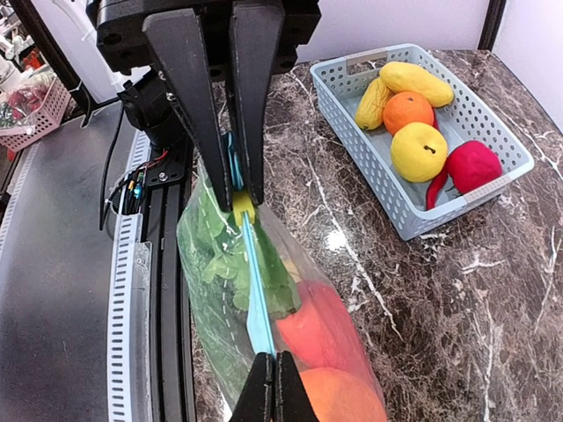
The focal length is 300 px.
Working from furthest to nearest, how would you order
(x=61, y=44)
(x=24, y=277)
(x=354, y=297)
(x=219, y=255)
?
(x=61, y=44) > (x=24, y=277) > (x=354, y=297) > (x=219, y=255)

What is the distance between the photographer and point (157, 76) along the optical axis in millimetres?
376

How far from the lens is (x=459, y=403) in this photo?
243mm

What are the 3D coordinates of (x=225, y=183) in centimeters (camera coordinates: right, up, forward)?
(-1.8, 1.0, 11.0)

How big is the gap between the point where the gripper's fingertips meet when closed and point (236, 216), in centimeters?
5.8

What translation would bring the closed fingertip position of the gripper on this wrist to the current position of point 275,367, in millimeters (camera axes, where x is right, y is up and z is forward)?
(0, 5, -11)

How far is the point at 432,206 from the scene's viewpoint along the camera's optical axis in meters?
0.34

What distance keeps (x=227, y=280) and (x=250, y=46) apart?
0.10m

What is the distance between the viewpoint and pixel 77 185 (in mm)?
495

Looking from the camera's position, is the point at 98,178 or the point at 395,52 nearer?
the point at 395,52

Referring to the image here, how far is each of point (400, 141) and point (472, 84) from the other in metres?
0.32

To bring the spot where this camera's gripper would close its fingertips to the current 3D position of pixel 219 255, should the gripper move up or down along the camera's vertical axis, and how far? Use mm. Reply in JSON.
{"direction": "up", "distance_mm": 32}

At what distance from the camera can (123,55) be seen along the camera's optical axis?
0.11m

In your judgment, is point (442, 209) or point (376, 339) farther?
point (376, 339)

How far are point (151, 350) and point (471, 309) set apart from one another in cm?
39.3

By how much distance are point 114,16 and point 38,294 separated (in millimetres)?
504

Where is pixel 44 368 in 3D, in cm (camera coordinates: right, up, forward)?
(-34.8, -23.9, 32.3)

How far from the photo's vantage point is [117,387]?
1.003 feet

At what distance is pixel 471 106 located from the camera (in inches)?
14.28

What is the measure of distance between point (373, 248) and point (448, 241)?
0.334 ft

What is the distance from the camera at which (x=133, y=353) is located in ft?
1.07

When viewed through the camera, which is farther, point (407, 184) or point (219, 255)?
point (407, 184)

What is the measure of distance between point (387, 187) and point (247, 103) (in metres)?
0.27

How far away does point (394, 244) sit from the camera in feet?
1.15

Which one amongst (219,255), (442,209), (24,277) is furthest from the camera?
(24,277)

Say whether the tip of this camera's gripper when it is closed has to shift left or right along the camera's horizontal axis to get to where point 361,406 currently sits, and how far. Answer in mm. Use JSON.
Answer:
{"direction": "right", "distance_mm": 48}

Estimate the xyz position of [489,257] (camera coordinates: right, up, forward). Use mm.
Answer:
(280, -59, 318)
